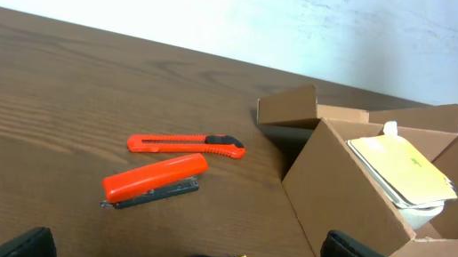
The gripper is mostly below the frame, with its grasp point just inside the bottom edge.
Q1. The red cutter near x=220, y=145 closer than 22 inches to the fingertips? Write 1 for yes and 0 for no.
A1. 1

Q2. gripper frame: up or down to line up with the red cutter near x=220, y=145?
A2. down

